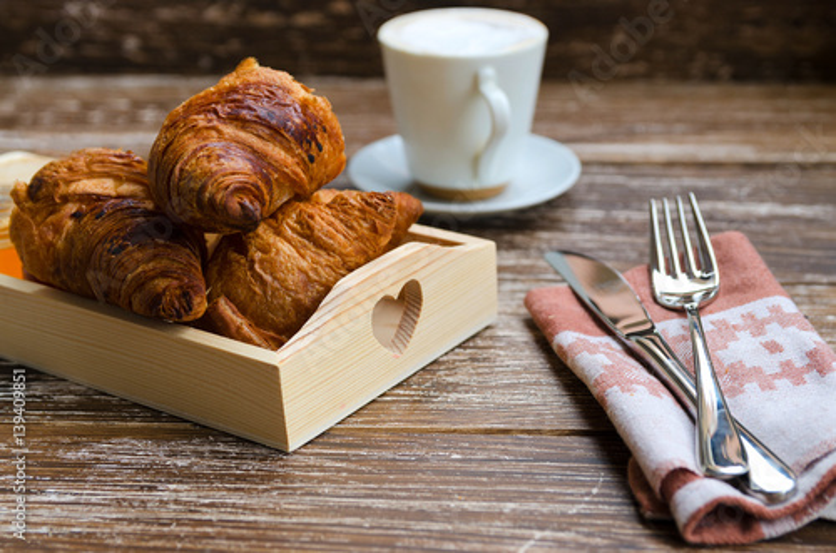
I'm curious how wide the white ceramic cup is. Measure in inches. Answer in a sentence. The white ceramic cup is approximately 3.6 inches in width.
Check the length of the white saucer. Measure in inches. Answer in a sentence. Along its longest axis, the white saucer measures 6.0 inches.
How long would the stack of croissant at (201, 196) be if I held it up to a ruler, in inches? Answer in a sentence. The length of the stack of croissant at (201, 196) is about 7.5 inches.
